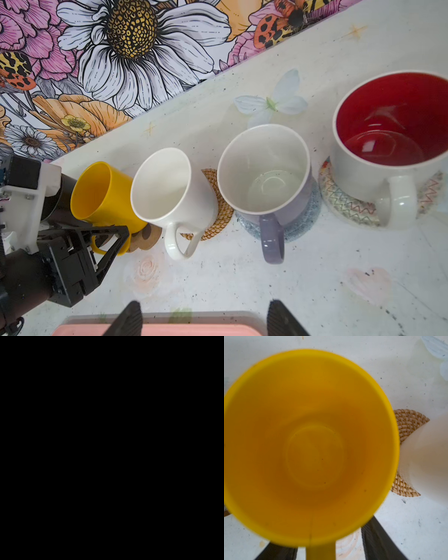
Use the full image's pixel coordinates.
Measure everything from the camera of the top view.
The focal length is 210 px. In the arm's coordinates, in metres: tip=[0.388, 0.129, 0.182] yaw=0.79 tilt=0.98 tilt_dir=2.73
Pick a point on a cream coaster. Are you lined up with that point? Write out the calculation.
Cream coaster: pixel (344, 202)
Spot straight below the gripper: (274, 300)
Offset right in the image ~ 0.089 m
Offset up in the image ~ 0.091 m
Image right, in the arm's axes = (cos(yaw), sin(yaw)) = (cos(0.79), sin(0.79)) = (0.704, 0.710)
Image up, in the arm's axes = (-sin(yaw), cos(yaw)) = (-0.710, 0.704)
Move = offset right * image right + offset up * image up = 0.089 * (0.704, 0.710) + 0.091 * (-0.710, 0.704) = (-0.002, 0.127) m
New position = tip + move = (0.388, 0.129) + (-0.002, 0.127) = (0.386, 0.256) m
Distance to move = sqrt((-0.002)**2 + 0.127**2) = 0.127 m
Lined up (within 0.02 m)? 0.127 >= 0.02, so no
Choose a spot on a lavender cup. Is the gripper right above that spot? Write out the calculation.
Lavender cup: pixel (266, 170)
Spot straight below the gripper: (274, 300)
Offset right in the image ~ 0.013 m (as if seen from straight overhead; perspective puts the point's pixel left of the landing spot)
Offset up in the image ~ 0.144 m
Image right, in the arm's axes = (cos(yaw), sin(yaw)) = (cos(0.79), sin(0.79)) = (0.704, 0.710)
Image up, in the arm's axes = (-sin(yaw), cos(yaw)) = (-0.710, 0.704)
Move = offset right * image right + offset up * image up = 0.013 * (0.704, 0.710) + 0.144 * (-0.710, 0.704) = (-0.093, 0.111) m
New position = tip + move = (0.388, 0.129) + (-0.093, 0.111) = (0.295, 0.240) m
Distance to move = sqrt((-0.093)**2 + 0.111**2) = 0.145 m
Lined up (within 0.02 m)? 0.145 >= 0.02, so no
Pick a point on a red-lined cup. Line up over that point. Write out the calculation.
Red-lined cup: pixel (396, 133)
Spot straight below the gripper: (274, 300)
Offset right in the image ~ 0.143 m
Offset up in the image ~ 0.141 m
Image right, in the arm's axes = (cos(yaw), sin(yaw)) = (cos(0.79), sin(0.79)) = (0.704, 0.710)
Image up, in the arm's axes = (-sin(yaw), cos(yaw)) = (-0.710, 0.704)
Move = offset right * image right + offset up * image up = 0.143 * (0.704, 0.710) + 0.141 * (-0.710, 0.704) = (0.001, 0.201) m
New position = tip + move = (0.388, 0.129) + (0.001, 0.201) = (0.389, 0.330) m
Distance to move = sqrt(0.001**2 + 0.201**2) = 0.201 m
Lined up before moving (within 0.02 m)? 0.201 >= 0.02, so no
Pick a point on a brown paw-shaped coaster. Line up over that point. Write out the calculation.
Brown paw-shaped coaster: pixel (149, 236)
Spot straight below the gripper: (274, 300)
Offset right in the image ~ -0.186 m
Offset up in the image ~ 0.087 m
Image right, in the arm's axes = (cos(yaw), sin(yaw)) = (cos(0.79), sin(0.79)) = (0.704, 0.710)
Image up, in the arm's axes = (-sin(yaw), cos(yaw)) = (-0.710, 0.704)
Move = offset right * image right + offset up * image up = -0.186 * (0.704, 0.710) + 0.087 * (-0.710, 0.704) = (-0.193, -0.071) m
New position = tip + move = (0.388, 0.129) + (-0.193, -0.071) = (0.195, 0.058) m
Distance to move = sqrt((-0.193)**2 + (-0.071)**2) = 0.206 m
Lined up before moving (within 0.02 m)? 0.206 >= 0.02, so no
